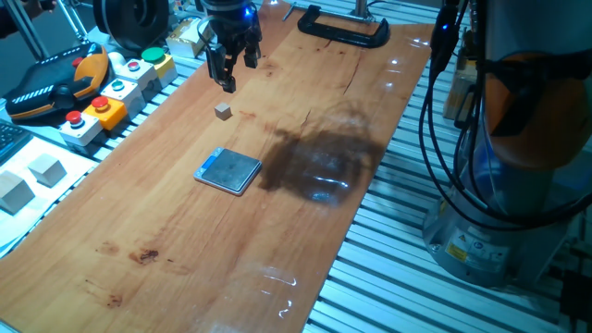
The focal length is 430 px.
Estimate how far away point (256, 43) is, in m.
0.85
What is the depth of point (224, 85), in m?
0.80
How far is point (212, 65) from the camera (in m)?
0.75
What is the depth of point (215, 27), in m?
0.73
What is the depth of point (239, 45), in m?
0.77
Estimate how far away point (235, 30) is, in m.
0.73
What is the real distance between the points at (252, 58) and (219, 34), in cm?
12.7
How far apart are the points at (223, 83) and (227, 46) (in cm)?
7.5
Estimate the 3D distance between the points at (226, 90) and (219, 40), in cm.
9.8
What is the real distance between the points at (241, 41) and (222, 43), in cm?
4.7
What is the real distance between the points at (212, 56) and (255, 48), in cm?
12.6
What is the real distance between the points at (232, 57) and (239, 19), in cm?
7.5
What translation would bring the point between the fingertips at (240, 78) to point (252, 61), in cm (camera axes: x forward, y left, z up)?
1.5, -2.1, 3.7
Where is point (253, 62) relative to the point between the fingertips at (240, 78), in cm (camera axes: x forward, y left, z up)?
1.4, -2.4, 3.5
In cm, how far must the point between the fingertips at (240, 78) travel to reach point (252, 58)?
4.8
